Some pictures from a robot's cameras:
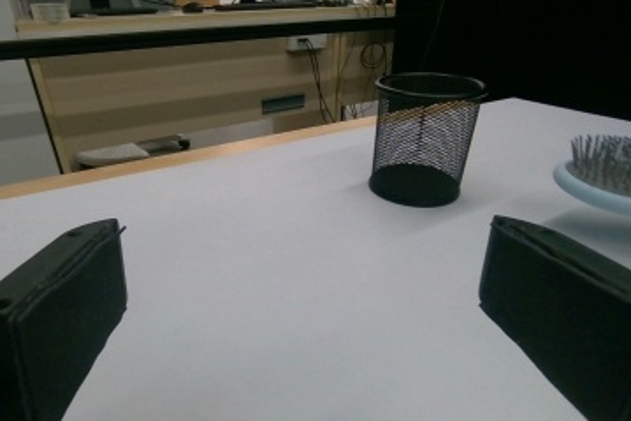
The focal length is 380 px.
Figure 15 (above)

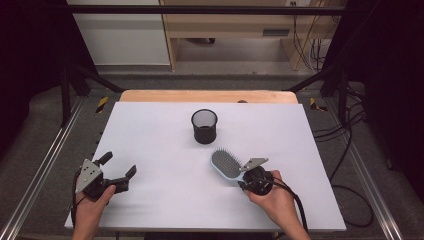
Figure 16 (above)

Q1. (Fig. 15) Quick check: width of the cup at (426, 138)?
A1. 7.7 centimetres.

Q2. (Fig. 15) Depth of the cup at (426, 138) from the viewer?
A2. 30.8 centimetres.

